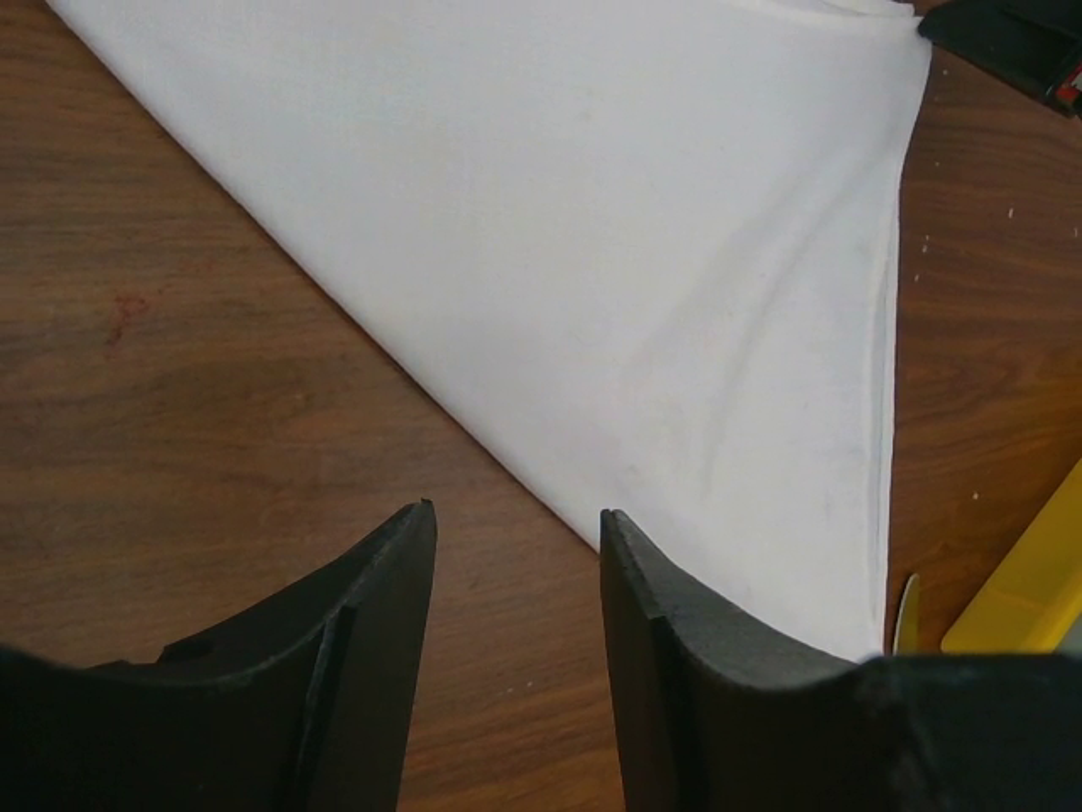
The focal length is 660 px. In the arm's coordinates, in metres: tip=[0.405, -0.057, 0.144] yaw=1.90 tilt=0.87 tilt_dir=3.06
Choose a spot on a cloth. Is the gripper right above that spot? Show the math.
Cloth: at (606, 215)
Going straight down, the gripper lands at: (387, 452)
Gap right in the picture ~ 0.099 m
Gap up in the picture ~ 0.104 m
Picture right, in the arm's axes = (cos(yaw), sin(yaw)) = (cos(1.90), sin(1.90)) = (-0.323, 0.946)
Picture up, in the arm's axes = (-sin(yaw), cos(yaw)) = (-0.946, -0.323)
Move = gap right * picture right + gap up * picture up = 0.099 * (-0.323, 0.946) + 0.104 * (-0.946, -0.323) = (-0.130, 0.060) m
New position = tip + move = (0.405, -0.057) + (-0.130, 0.060) = (0.275, 0.003) m
Length of the move = sqrt((-0.130)**2 + 0.060**2) = 0.143 m
Lined up (within 0.02 m)? 0.143 >= 0.02, so no
